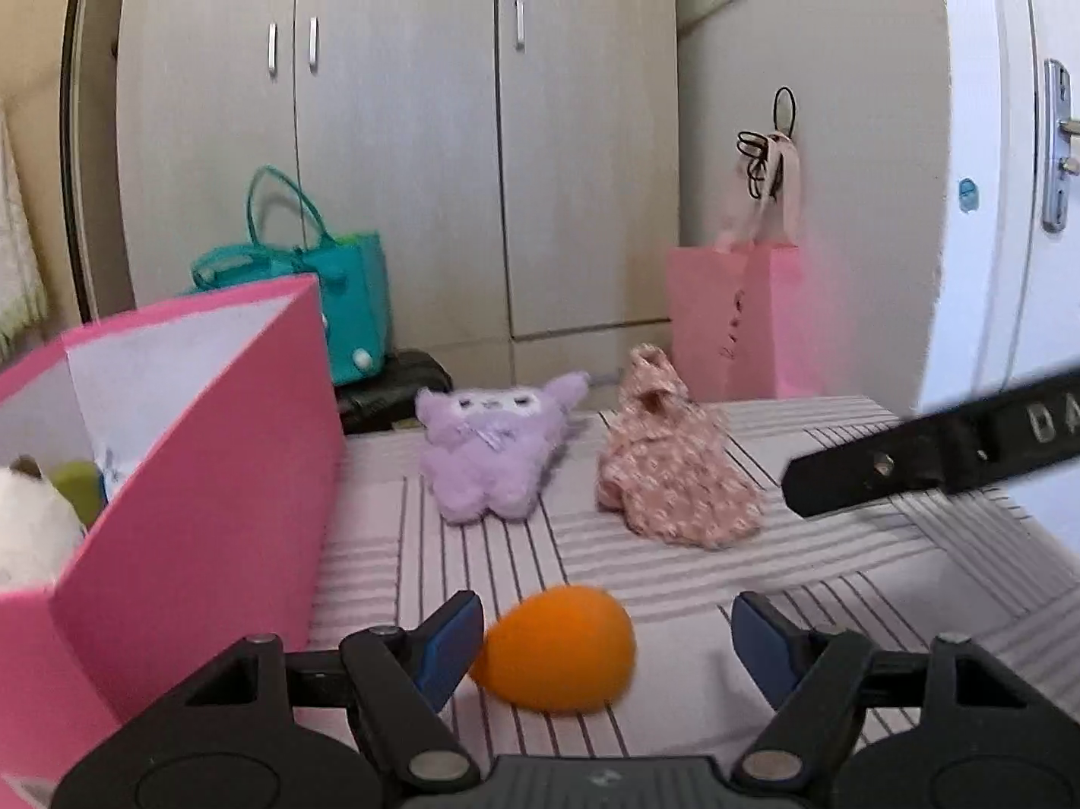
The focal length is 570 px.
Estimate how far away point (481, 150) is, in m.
0.846
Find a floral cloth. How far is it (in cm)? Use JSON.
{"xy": [675, 475], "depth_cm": 25.9}
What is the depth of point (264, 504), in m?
0.168
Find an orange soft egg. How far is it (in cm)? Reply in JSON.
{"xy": [555, 648], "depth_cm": 16.1}
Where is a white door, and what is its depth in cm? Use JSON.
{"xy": [1066, 251], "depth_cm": 48.7}
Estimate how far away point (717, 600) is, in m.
0.222
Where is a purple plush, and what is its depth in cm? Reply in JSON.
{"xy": [489, 448], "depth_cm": 26.6}
